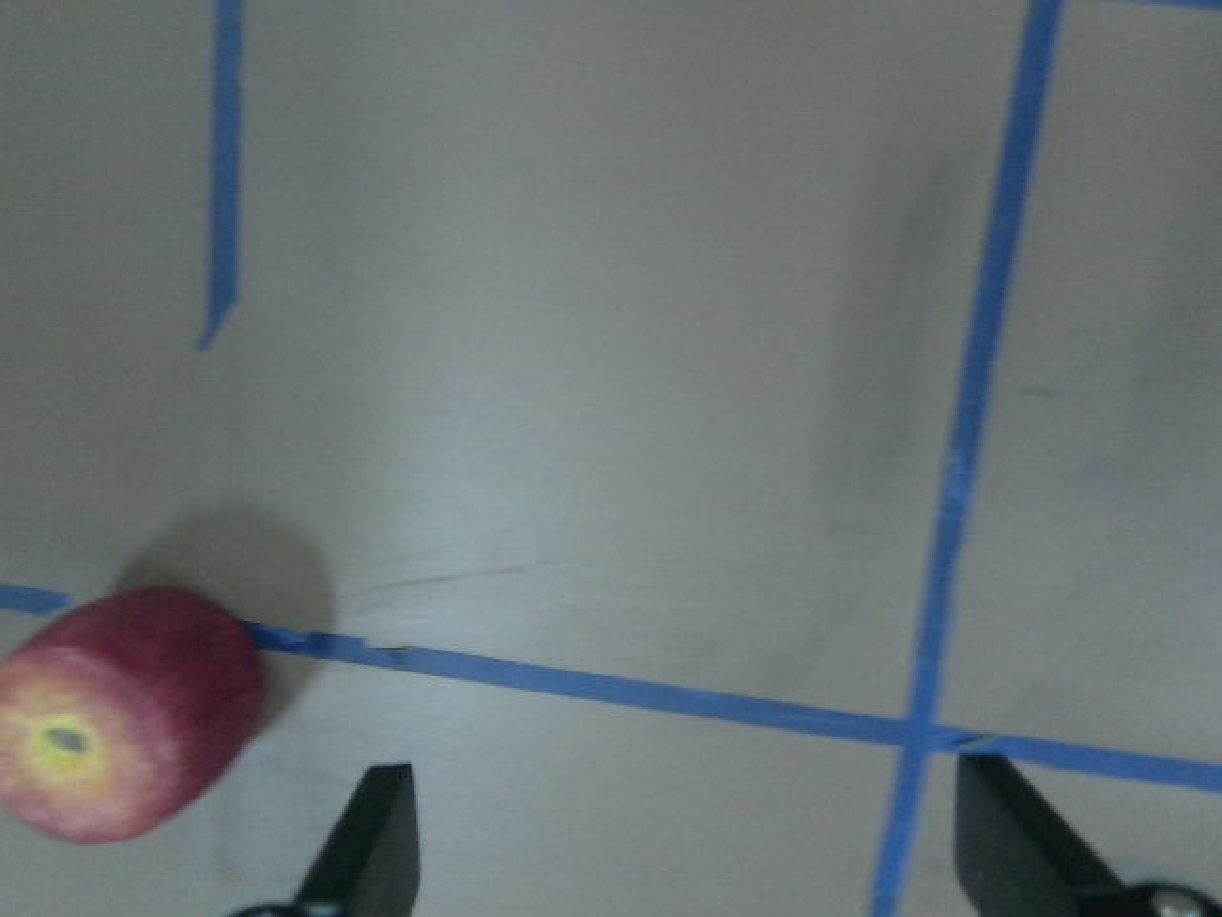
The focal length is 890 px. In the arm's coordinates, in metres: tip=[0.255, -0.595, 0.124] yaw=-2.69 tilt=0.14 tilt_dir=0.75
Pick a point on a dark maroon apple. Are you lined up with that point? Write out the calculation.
Dark maroon apple: pixel (134, 698)
Going straight down, the gripper lands at: (706, 578)
Error right in the picture ≈ -0.165 m
Error up in the picture ≈ -0.024 m
Picture right, in the arm's axes = (cos(yaw), sin(yaw)) = (cos(-2.69), sin(-2.69)) = (-0.900, -0.436)
Picture up, in the arm's axes = (-sin(yaw), cos(yaw)) = (0.436, -0.900)
Move = error right × picture right + error up × picture up = -0.165 × (-0.900, -0.436) + (-0.024) × (0.436, -0.900) = (0.138, 0.094) m
Target = tip + move = (0.255, -0.595) + (0.138, 0.094) = (0.393, -0.501) m
Distance to move = √(0.138² + 0.094²) = 0.167 m
Lined up (within 0.02 m)? 0.167 ≥ 0.02, so no
